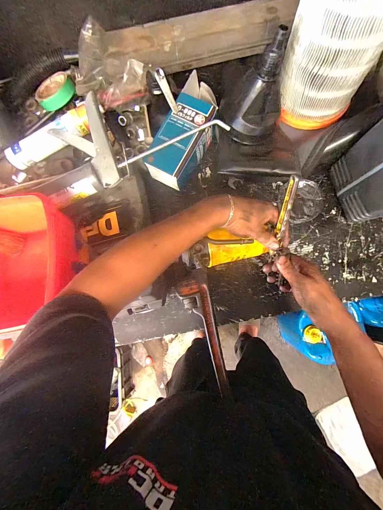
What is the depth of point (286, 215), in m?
0.339
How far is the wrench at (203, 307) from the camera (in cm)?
45.0
